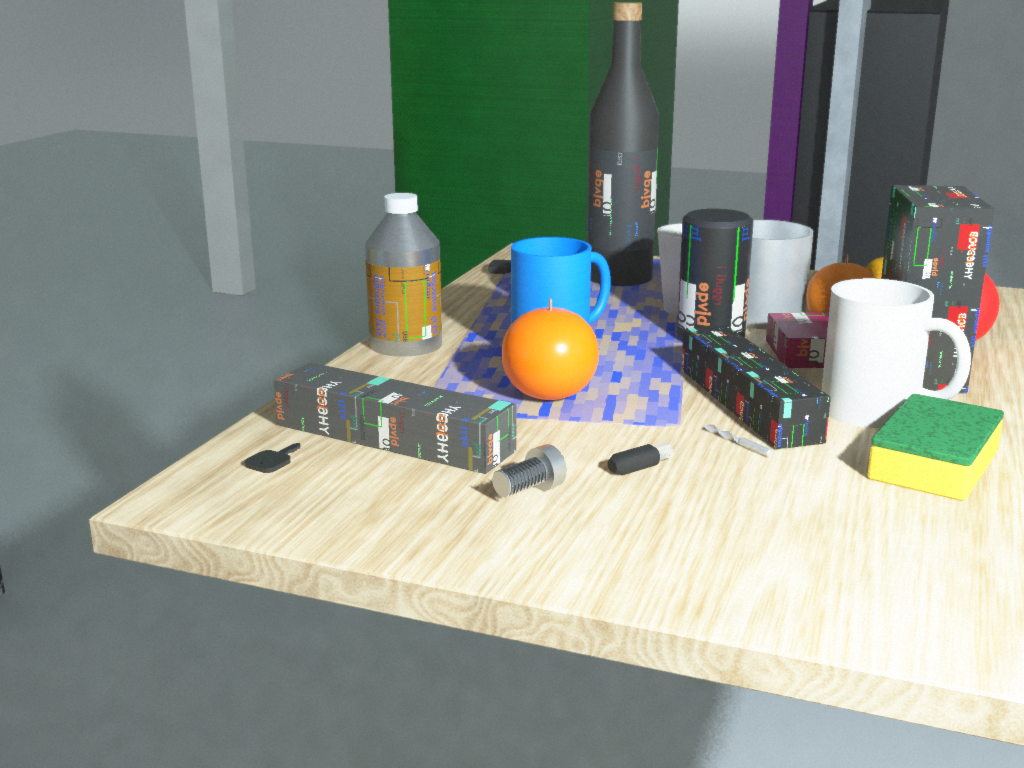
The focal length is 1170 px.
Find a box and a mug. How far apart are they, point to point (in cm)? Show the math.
Box: pixel (756, 387), depth ≈ 91.3 cm
Mug: pixel (882, 349), depth ≈ 91.0 cm
Offset in the image plane ≈ 10.2 cm
Depth offset = 91.3 - 91.0 = 0.3 cm
Distance = sqrt(offset in the image plane^2 + depth offset^2) = sqrt(10.2^2 + 0.3^2) = 10.2 cm
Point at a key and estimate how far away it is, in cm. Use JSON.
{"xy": [271, 459], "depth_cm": 87.1}
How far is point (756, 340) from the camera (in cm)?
113.7
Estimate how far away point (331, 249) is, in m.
4.187
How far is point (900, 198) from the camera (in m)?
1.001
